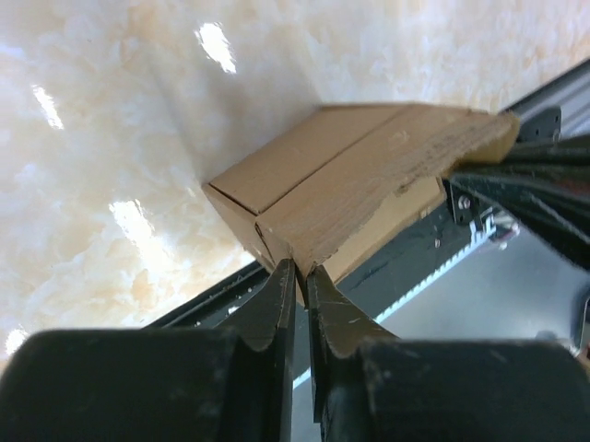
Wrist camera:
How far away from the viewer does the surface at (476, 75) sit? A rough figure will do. 0.36 metres
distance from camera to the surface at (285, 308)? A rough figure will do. 0.09 metres
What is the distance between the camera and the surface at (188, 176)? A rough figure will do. 0.24 metres
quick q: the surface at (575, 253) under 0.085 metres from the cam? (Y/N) N
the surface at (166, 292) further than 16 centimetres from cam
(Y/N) Y
